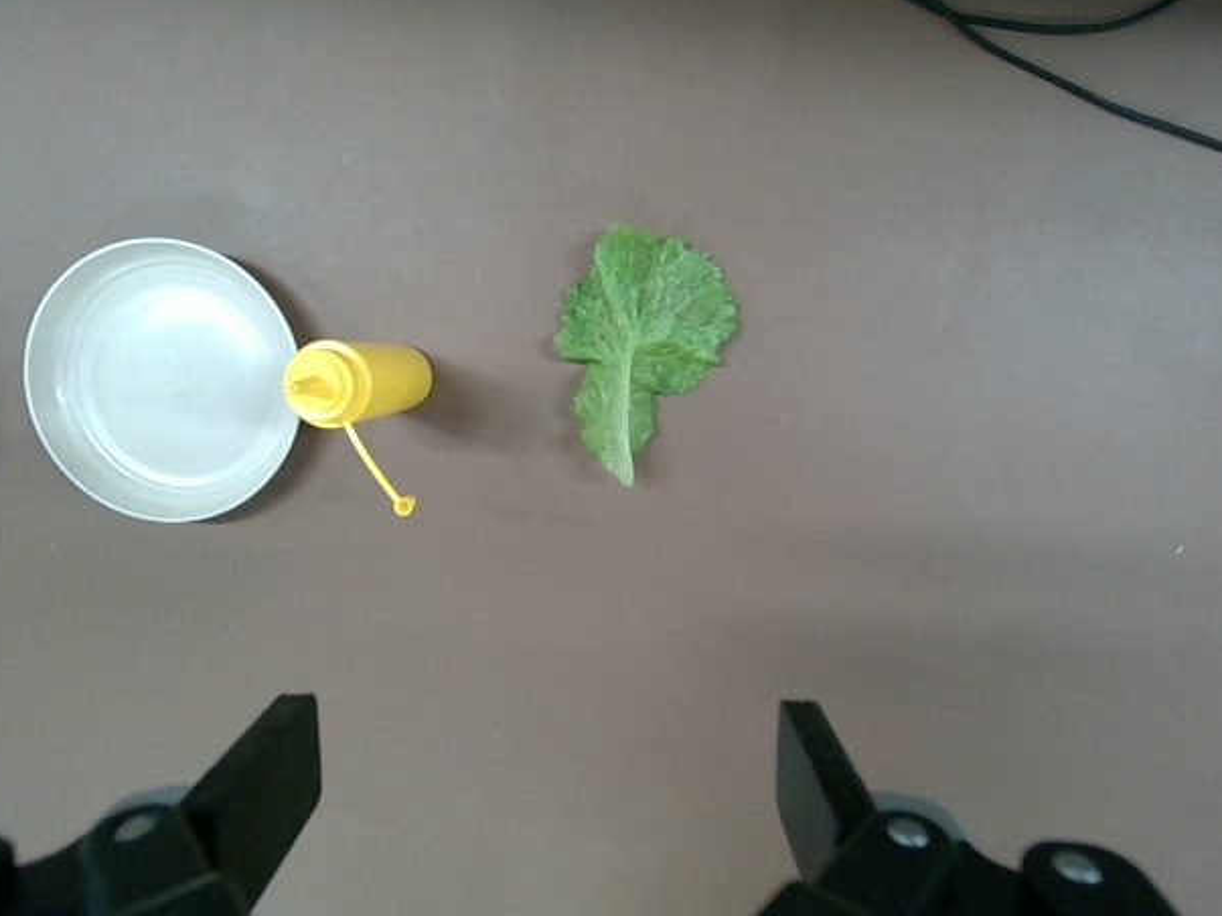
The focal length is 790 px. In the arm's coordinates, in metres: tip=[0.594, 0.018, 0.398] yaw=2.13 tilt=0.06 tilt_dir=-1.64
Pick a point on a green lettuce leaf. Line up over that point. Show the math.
Green lettuce leaf: at (649, 317)
Going straight down, the gripper lands at: (611, 474)
Offset right in the picture ≈ 0.028 m
Offset up in the picture ≈ 0.107 m
Picture right, in the arm's axes = (cos(yaw), sin(yaw)) = (cos(2.13), sin(2.13)) = (-0.531, 0.848)
Picture up, in the arm's axes = (-sin(yaw), cos(yaw)) = (-0.848, -0.531)
Move = offset right × picture right + offset up × picture up = 0.028 × (-0.531, 0.848) + 0.107 × (-0.848, -0.531) = (-0.106, -0.033) m
New position = tip + move = (0.594, 0.018) + (-0.106, -0.033) = (0.488, -0.015) m
Length of the move = √((-0.106)² + (-0.033)²) = 0.111 m
Lined up before the move (within 0.02 m)? 0.111 ≥ 0.02, so no
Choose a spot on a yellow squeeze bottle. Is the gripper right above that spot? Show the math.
Yellow squeeze bottle: at (339, 384)
Going straight down, the gripper lands at: (611, 474)
Offset right in the picture ≈ -0.138 m
Offset up in the picture ≈ 0.066 m
Picture right, in the arm's axes = (cos(yaw), sin(yaw)) = (cos(2.13), sin(2.13)) = (-0.531, 0.848)
Picture up, in the arm's axes = (-sin(yaw), cos(yaw)) = (-0.848, -0.531)
Move = offset right × picture right + offset up × picture up = -0.138 × (-0.531, 0.848) + 0.066 × (-0.848, -0.531) = (0.017, -0.152) m
New position = tip + move = (0.594, 0.018) + (0.017, -0.152) = (0.611, -0.134) m
Length of the move = √(0.017² + (-0.152)²) = 0.153 m
Lined up (within 0.02 m)? 0.153 ≥ 0.02, so no
